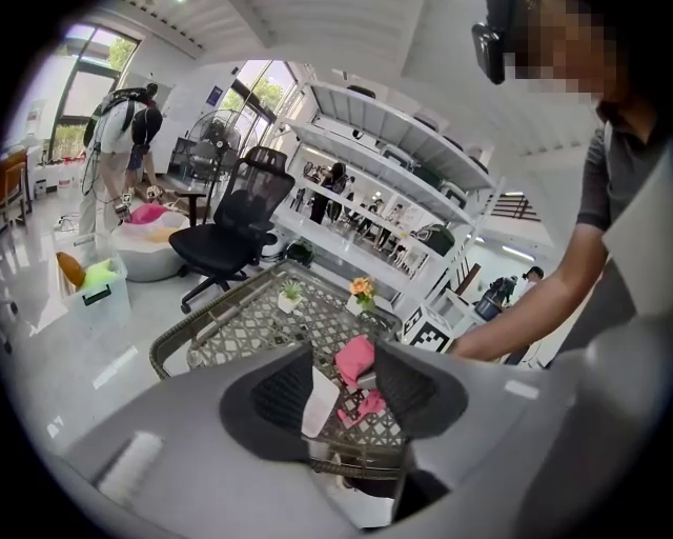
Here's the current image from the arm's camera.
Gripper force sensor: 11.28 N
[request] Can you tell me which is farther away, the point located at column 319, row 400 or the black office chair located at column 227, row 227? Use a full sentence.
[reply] In this photo, of the point located at column 319, row 400 and the black office chair located at column 227, row 227, the more distant one is the black office chair.
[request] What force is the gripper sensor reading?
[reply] 11.28 N
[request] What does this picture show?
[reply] A gripper is held over a woven table with small potted plants and pink cloth on it, in a bright room with shelves, a black office chair and several people.
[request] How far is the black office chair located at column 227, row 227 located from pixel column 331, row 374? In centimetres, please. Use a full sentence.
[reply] The straight-line distance between the black office chair located at column 227, row 227 and pixel column 331, row 374 is 123.9 cm.
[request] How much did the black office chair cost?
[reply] The photo can't tell me that.
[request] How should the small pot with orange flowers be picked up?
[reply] Gently by the pot, keeping it upright.
